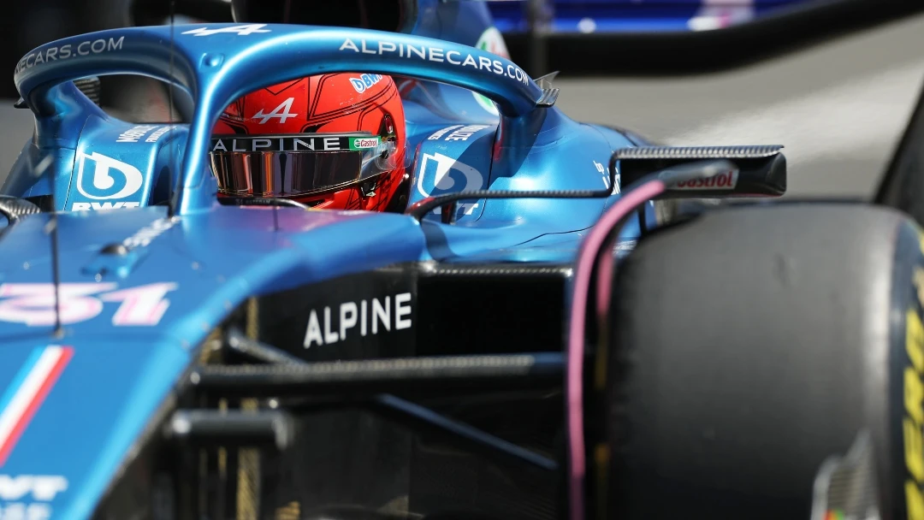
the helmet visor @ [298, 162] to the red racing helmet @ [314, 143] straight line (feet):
0.1
